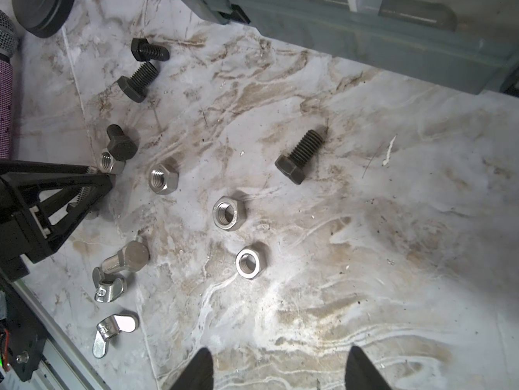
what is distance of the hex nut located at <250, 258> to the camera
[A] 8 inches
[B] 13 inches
[A]
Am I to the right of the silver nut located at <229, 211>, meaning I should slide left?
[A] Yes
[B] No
[A]
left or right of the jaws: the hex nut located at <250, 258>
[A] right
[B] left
[B]
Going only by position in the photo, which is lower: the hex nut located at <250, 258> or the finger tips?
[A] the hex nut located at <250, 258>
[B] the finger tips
[B]
